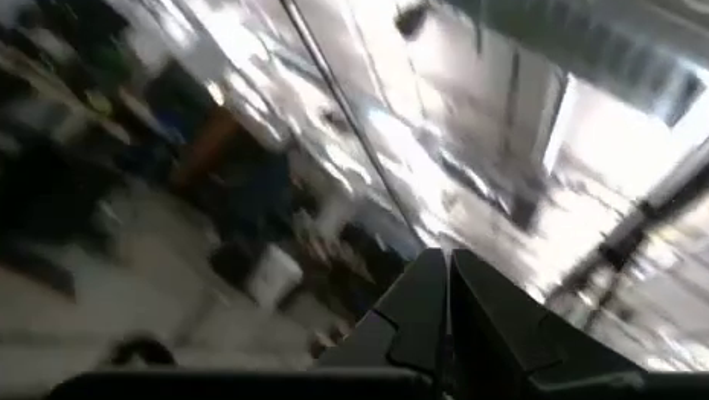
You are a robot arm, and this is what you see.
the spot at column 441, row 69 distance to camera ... 350.8 centimeters
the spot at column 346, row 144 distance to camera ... 534.1 centimeters
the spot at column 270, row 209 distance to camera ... 522.6 centimeters
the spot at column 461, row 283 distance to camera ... 8.7 centimeters
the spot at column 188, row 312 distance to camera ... 419.1 centimeters
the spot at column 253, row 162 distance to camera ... 524.6 centimeters
